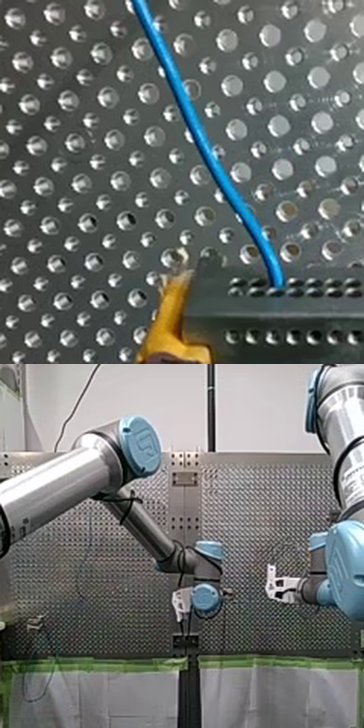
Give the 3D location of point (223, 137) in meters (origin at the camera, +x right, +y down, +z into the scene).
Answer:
(0.019, -0.021, 0.296)

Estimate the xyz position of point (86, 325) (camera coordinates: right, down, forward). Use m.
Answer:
(-0.049, 0.074, 0.336)

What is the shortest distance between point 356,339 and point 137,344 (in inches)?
8.87

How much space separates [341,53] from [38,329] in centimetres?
20.9

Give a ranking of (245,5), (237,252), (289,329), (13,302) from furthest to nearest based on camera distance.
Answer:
(13,302), (237,252), (245,5), (289,329)

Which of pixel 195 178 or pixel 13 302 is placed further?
pixel 13 302

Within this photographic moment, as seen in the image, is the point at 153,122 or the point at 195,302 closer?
the point at 195,302

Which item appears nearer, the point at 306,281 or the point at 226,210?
the point at 306,281

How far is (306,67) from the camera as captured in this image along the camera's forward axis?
0.914ft

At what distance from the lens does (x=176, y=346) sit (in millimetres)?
124

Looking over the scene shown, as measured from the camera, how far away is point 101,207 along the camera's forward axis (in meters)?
0.321

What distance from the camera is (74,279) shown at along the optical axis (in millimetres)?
333

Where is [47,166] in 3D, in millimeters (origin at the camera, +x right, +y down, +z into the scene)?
(-65, -7, 326)

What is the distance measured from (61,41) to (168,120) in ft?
0.203

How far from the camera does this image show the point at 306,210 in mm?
289

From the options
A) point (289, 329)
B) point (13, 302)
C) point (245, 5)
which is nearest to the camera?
point (289, 329)

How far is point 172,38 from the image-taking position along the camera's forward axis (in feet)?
0.969

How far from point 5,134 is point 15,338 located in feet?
0.351

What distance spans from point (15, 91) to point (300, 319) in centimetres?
24.0

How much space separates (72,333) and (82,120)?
0.370 ft

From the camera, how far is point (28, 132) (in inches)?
12.82

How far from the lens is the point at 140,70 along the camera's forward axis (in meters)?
0.303

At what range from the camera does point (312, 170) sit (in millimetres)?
285
